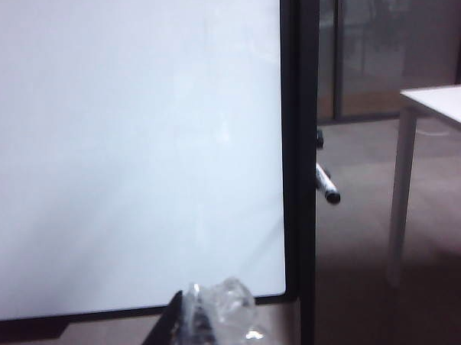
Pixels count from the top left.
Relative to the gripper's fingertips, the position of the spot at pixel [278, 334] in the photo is lower.
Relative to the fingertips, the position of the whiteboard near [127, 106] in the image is higher.
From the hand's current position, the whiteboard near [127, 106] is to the left.
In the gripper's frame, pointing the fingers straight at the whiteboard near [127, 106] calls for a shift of 0.101 metres left and 0.068 metres down.
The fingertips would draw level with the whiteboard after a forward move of 0.296 metres.
